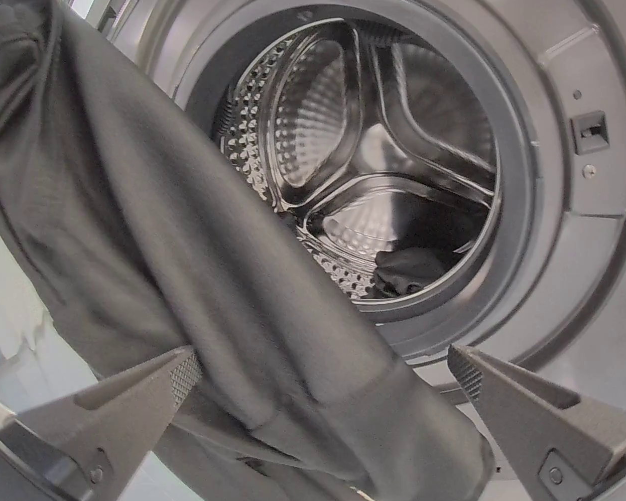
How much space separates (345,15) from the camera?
4.67 inches

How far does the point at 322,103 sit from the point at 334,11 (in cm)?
34.4

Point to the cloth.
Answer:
(168, 233)

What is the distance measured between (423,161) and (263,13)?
13.28 inches

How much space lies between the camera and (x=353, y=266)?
507 mm

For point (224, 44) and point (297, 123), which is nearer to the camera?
point (224, 44)

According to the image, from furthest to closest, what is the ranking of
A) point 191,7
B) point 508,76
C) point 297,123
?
point 297,123, point 191,7, point 508,76

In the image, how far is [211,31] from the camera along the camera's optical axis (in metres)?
0.15

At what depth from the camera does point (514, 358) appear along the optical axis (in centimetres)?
16.7

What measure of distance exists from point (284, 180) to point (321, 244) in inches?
6.28

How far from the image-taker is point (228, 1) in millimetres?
138

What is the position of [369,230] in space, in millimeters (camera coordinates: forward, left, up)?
(506, -111, 38)

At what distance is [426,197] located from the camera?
419 millimetres

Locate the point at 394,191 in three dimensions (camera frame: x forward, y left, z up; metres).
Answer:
(0.437, -0.144, 0.102)

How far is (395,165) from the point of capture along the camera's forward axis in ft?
1.34

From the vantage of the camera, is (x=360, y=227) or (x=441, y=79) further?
(x=360, y=227)

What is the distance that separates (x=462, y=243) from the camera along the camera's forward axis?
1.441 feet

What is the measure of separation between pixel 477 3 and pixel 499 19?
0.01m
